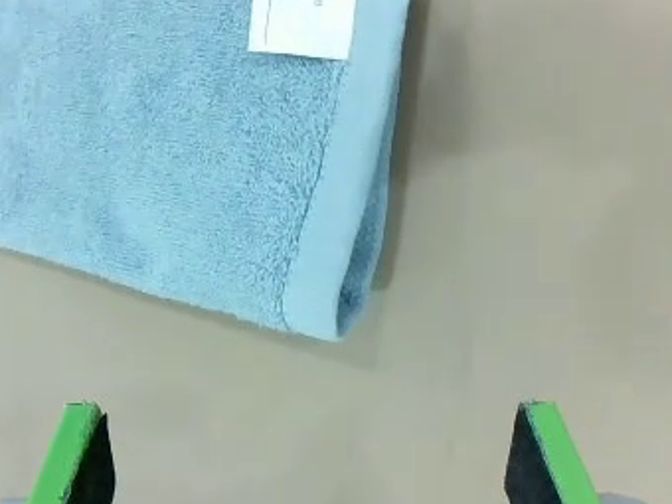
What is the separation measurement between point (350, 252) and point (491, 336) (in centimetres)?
5.8

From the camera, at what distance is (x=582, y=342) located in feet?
0.740

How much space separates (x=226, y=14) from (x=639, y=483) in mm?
219

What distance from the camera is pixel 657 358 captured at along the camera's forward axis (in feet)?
0.714

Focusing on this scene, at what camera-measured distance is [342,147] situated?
22.7cm

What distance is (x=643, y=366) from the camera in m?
0.220

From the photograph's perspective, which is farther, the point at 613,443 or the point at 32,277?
the point at 32,277

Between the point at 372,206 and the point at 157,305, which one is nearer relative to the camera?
the point at 372,206

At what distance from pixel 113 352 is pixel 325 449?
0.326ft

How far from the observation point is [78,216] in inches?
10.93

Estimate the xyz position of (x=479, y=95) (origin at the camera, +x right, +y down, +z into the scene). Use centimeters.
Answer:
(4.5, -4.9, 21.8)

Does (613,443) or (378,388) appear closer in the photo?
(613,443)

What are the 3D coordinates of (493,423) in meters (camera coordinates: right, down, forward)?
(0.055, 0.060, 0.243)

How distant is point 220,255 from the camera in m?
0.259

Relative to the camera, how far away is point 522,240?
0.224m

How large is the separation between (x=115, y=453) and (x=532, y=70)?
0.784 ft

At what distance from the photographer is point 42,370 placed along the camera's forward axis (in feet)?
1.023

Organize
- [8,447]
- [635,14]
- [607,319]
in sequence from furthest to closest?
[8,447] → [607,319] → [635,14]

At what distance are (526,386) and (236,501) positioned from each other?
13.4 cm

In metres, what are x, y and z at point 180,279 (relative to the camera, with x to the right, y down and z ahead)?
(-0.058, 0.011, 0.264)

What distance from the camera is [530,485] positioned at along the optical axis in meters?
0.122

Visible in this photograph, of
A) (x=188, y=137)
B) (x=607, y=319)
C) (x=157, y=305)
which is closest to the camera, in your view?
(x=607, y=319)

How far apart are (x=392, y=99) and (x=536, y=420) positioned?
124 mm
